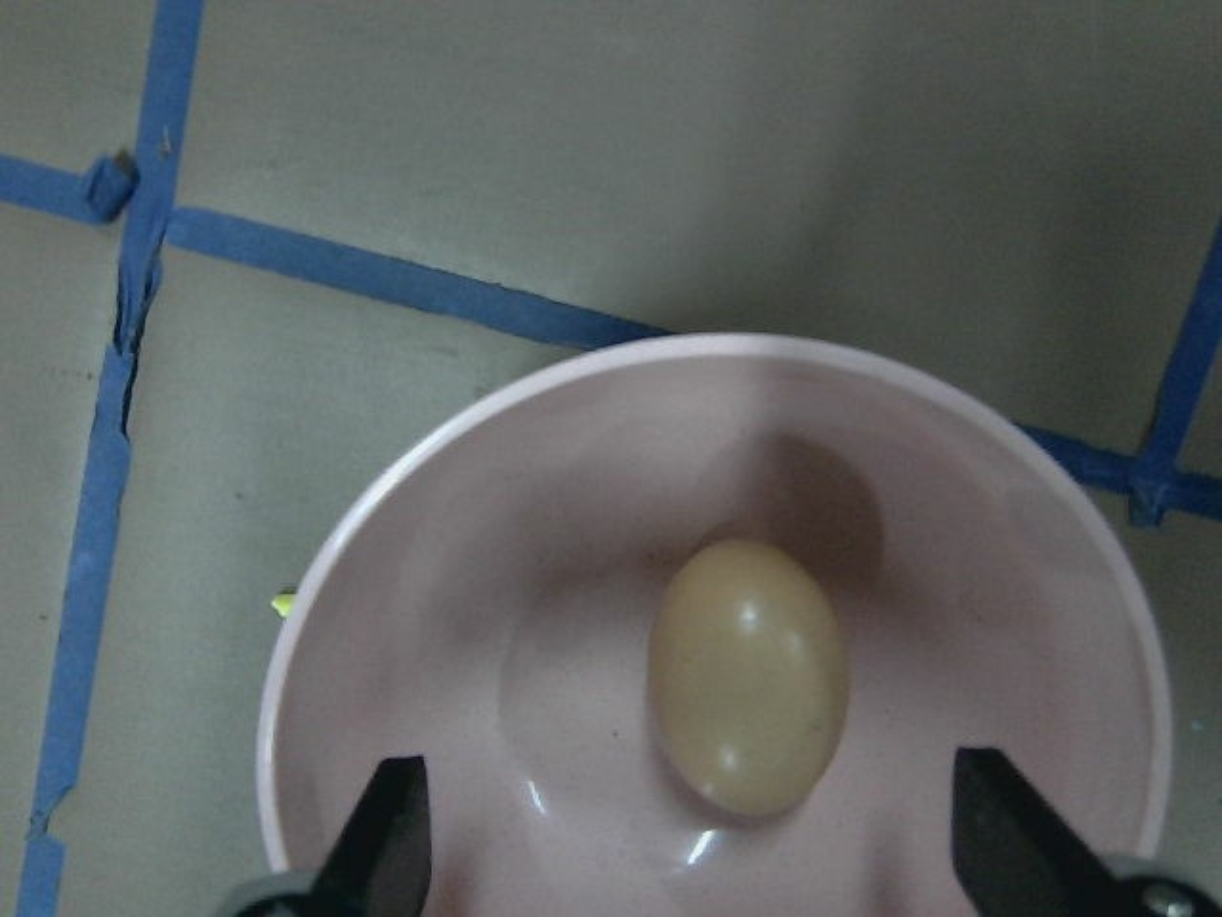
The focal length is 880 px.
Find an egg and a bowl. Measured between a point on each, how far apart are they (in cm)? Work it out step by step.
Egg: pixel (749, 667), depth ≈ 18.0 cm
Bowl: pixel (468, 625), depth ≈ 19.8 cm
Offset across the image ≈ 6.0 cm
Depth offset = 19.8 − 18.0 = 1.8 cm
Total distance = √(offset across the image² + depth offset²) = √(6.0² + 1.8²) = 6.3 cm
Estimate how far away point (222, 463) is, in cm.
20.7
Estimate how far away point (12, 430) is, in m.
0.205
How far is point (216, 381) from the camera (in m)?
0.203
